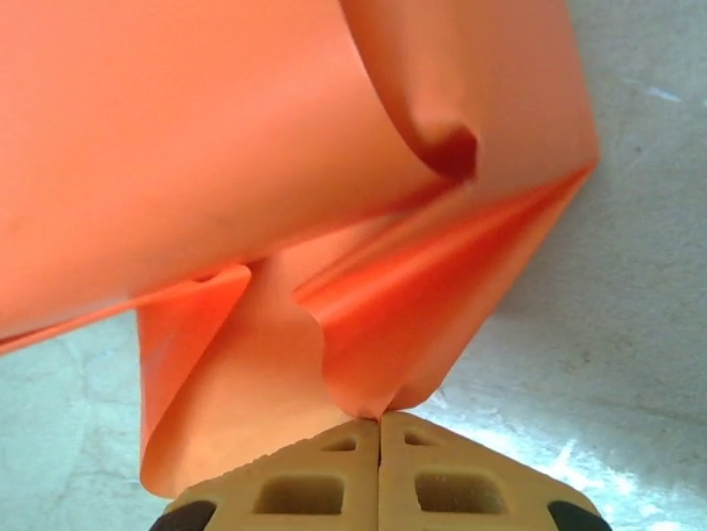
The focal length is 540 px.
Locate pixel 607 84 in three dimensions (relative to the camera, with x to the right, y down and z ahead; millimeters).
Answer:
(52, -37, 104)

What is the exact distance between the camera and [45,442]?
0.229 metres

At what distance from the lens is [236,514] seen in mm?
64

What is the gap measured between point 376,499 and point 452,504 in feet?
0.048

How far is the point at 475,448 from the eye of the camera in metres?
0.079

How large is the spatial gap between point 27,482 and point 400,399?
0.716ft

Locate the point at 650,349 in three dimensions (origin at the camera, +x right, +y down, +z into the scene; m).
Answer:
(0.060, 0.017, 0.106)

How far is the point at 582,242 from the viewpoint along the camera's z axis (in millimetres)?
110

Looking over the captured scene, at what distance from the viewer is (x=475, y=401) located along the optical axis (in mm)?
127

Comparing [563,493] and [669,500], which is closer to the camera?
[563,493]

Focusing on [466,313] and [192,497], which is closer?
[192,497]

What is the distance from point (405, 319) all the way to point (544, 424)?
44 millimetres

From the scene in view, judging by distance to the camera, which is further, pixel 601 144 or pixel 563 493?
pixel 601 144

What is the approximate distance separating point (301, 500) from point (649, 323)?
76 millimetres

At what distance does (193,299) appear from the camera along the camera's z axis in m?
0.148

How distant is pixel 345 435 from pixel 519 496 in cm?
2.9

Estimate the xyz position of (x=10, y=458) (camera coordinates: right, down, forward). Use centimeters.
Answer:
(-15.2, 8.5, 24.6)

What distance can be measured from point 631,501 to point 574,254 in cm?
5.3

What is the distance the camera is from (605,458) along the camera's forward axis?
11.2 centimetres

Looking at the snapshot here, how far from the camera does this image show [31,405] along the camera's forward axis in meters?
0.232

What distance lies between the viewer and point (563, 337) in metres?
0.114
